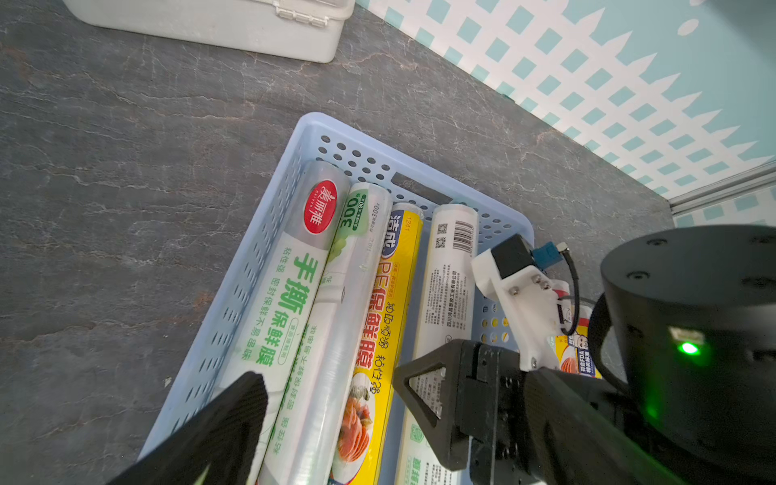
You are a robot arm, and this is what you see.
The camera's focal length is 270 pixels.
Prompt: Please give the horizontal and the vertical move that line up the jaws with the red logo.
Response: 2.4 inches to the left; 0.1 inches up

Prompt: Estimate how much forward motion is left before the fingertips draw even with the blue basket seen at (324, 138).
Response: 7.5 inches

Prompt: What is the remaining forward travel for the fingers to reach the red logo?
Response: 6.7 inches

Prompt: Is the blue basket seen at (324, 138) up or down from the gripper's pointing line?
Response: up

